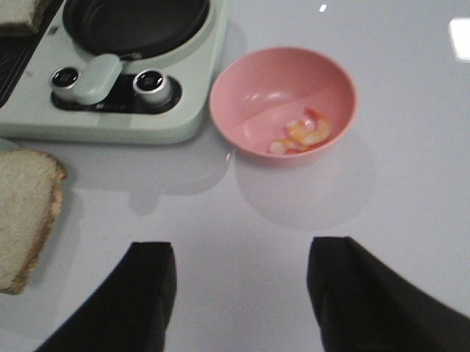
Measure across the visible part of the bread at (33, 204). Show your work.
True span ≈ 11.7 cm
Opposite edges: (33, 150), (33, 268)
Apparent span = 268 − 150 = 118 px
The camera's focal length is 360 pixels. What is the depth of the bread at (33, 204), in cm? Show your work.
Depth = focal length × true span / apparent span = 360 × 11.7 / 118 = 35.7 cm
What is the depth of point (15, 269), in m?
0.305
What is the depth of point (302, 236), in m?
0.326
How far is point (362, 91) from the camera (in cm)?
39.8
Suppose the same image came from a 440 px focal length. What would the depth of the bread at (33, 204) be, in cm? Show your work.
Depth = focal length × true span / apparent span = 440 × 11.7 / 118 = 43.6 cm
